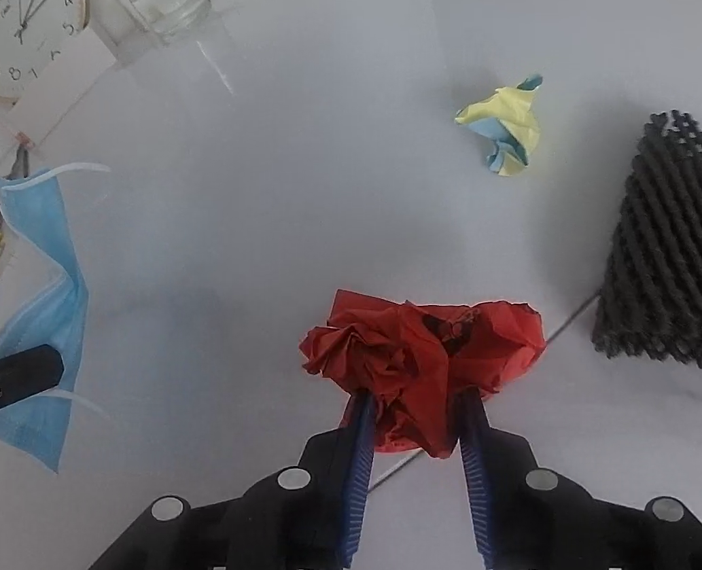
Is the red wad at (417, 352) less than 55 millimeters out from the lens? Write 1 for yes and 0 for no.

0

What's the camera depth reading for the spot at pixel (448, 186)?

About 206 millimeters from the camera.

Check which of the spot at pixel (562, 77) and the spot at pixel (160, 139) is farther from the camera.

I'd go with the spot at pixel (160, 139).

